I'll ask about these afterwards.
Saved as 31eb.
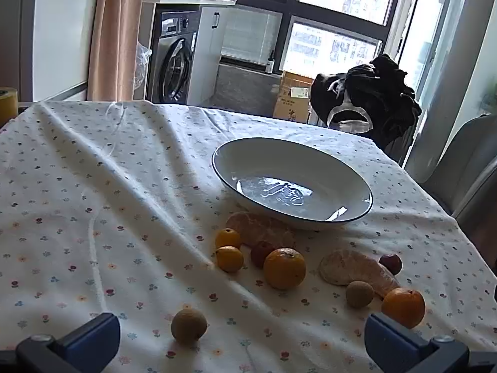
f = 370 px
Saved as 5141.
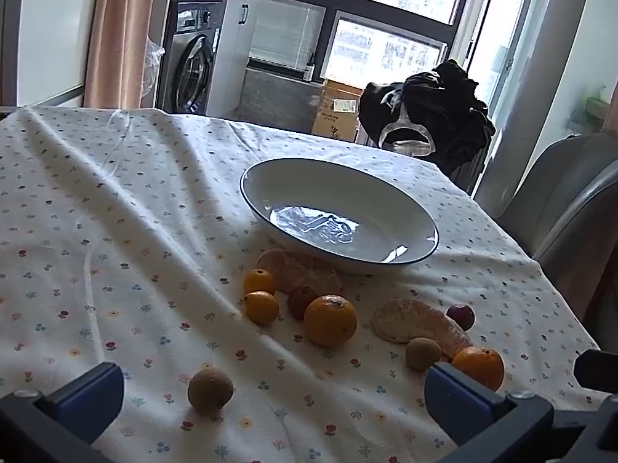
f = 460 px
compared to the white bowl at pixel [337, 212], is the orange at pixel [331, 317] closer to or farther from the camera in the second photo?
Closer.

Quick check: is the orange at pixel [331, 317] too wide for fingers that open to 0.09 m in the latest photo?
Nope.

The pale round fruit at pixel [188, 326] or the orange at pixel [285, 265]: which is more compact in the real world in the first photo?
The pale round fruit.

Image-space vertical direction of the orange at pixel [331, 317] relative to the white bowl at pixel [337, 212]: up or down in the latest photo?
Down.

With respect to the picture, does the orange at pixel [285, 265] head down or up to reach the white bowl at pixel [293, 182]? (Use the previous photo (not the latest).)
Up.

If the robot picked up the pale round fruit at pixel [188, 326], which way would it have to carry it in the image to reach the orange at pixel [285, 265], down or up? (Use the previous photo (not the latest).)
Up.

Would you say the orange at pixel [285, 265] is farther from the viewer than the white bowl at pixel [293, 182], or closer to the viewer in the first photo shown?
Closer.

